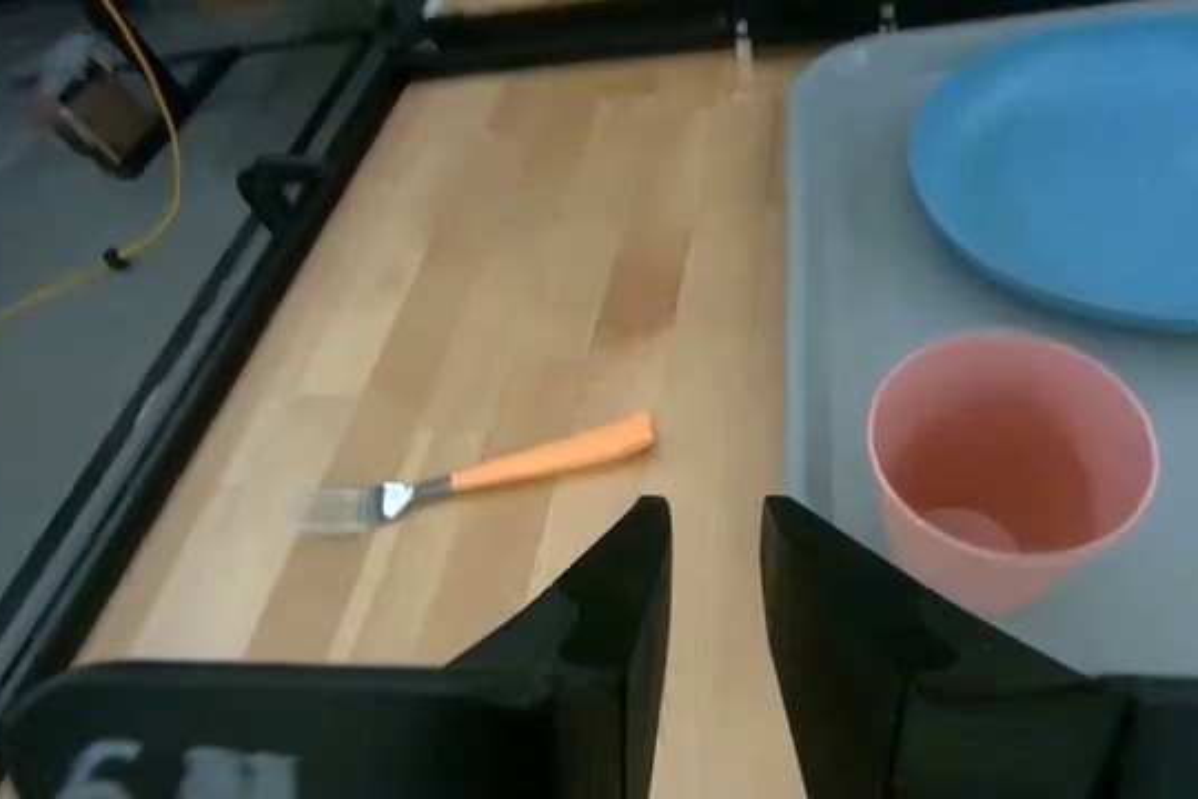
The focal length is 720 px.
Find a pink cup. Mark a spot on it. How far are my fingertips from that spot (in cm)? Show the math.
Where the fingertips would meet: pixel (714, 533), depth ≈ 11.0 cm
Pink cup: pixel (1012, 447), depth ≈ 26.9 cm
Forward = object depth - fingertip depth = 26.9 - 11.0 = 15.9 cm
Right of the fingertips ≈ 12.7 cm
Down from the fingertips ≈ -0.4 cm
Total distance = sqrt(forward^2 + right^2 + down^2) = sqrt(15.9^2 + 12.7^2 + (-0.4)^2) = 20.4 cm
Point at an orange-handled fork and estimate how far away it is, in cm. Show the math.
Pixel: (347, 511)
Edge pixels: (305, 520), (655, 435)
Apparent size = sqrt((655 - 305)^2 + (520 - 435)^2) = 360 px
True size ≈ 20.3 cm
Distance = focal length * true size / apparent size = 720 * 20.3 / 360 = 40.6 cm
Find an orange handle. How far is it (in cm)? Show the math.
Pixel: (593, 447)
Edge pixels: (457, 490), (652, 429)
Apparent size = sqrt((652 - 457)^2 + (490 - 429)^2) = 204 px
True size ≈ 11.1 cm
Distance = focal length * true size / apparent size = 720 * 11.1 / 204 = 39.2 cm
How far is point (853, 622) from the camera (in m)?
0.07
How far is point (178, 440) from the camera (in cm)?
44.5
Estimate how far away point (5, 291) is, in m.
2.67
